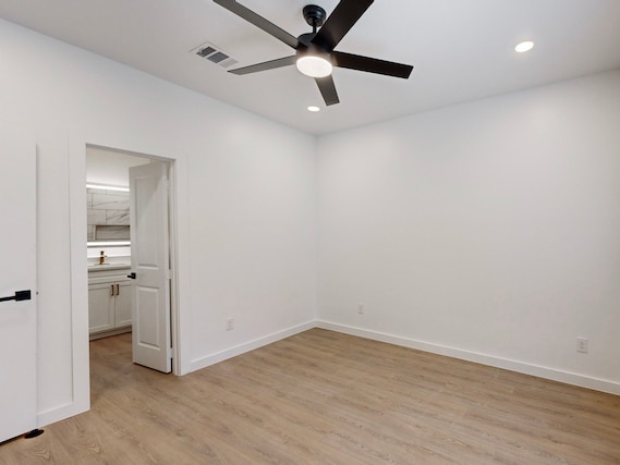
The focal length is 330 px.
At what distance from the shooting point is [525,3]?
207 centimetres

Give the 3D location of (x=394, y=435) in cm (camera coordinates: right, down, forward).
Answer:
(60, 143, 232)

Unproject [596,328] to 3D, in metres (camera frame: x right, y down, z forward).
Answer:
(2.61, 0.87, 2.92)

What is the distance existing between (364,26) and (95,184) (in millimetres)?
5150

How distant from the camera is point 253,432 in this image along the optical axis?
2.37 m

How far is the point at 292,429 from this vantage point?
7.90ft

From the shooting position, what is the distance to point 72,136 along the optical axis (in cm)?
264

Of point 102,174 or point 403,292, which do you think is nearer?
point 403,292

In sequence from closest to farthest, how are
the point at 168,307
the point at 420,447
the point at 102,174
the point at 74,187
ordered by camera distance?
the point at 420,447 < the point at 74,187 < the point at 168,307 < the point at 102,174

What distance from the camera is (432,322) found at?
154 inches

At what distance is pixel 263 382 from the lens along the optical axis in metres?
3.16

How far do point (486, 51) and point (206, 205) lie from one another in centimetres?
295

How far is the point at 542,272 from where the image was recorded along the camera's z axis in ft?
10.4

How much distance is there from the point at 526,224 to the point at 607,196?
664 mm

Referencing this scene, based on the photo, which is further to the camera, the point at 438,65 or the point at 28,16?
the point at 438,65

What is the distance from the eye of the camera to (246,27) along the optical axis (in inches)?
94.0

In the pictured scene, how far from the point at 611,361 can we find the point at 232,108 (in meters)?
4.51

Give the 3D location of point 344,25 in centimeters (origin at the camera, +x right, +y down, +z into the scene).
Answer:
(20, -116, 186)

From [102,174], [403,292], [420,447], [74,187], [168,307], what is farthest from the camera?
[102,174]

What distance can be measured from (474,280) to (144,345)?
3.64 metres

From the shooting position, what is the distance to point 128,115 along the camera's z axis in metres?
2.97

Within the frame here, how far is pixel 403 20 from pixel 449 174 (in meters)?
1.97

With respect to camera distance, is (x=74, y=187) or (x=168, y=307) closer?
(x=74, y=187)
